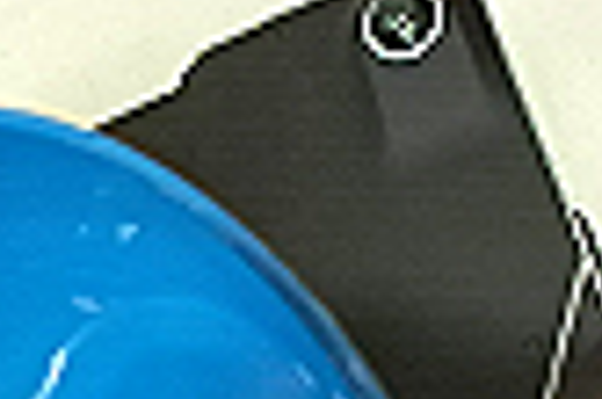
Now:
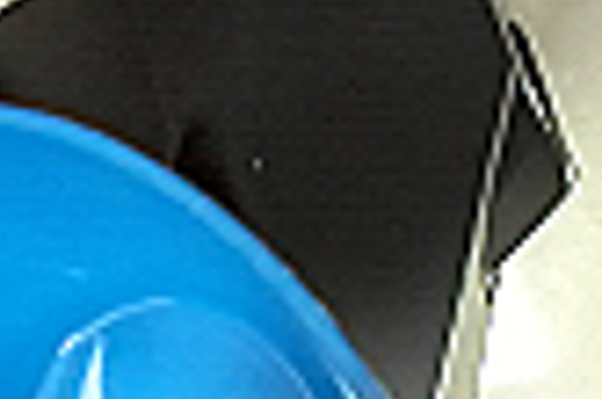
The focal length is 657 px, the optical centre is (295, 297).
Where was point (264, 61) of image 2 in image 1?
[324, 228]
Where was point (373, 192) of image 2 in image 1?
[431, 373]
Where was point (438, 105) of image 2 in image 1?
[504, 291]
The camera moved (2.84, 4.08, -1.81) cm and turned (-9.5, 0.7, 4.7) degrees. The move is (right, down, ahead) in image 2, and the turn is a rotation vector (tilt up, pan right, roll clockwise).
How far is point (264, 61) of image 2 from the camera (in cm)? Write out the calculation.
Match in image 1: (324, 228)
Lens distortion: small
With the camera's turn undone = (324, 228) rotated by (9.5, -0.7, -4.7) degrees = (306, 113)
Disparity in y = 113 − 61 = 52 px
Pixels from centre = 113 − 297 = -184 px
Depth = (focal length × move down − pixels from centre × move ahead) ÷ disparity = (657 × 4.08 − (-184) × (-1.81)) ÷ 52 = (2680.56 − 333.04) ÷ 52 = 2347.52 ÷ 52 = 45.1 cm
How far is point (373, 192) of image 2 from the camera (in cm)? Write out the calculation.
Match in image 1: (431, 373)
Lens distortion: small
With the camera's turn undone = (431, 373) rotated by (9.5, -0.7, -4.7) degrees = (423, 253)
Disparity in y = 253 − 192 = 61 px
Pixels from centre = 253 − 297 = -44 px
Depth = (focal length × move down − pixels from centre × move ahead) ÷ disparity = (657 × 4.08 − (-44) × (-1.81)) ÷ 61 = (2680.56 − 79.64) ÷ 61 = 2600.92 ÷ 61 = 42.6 cm
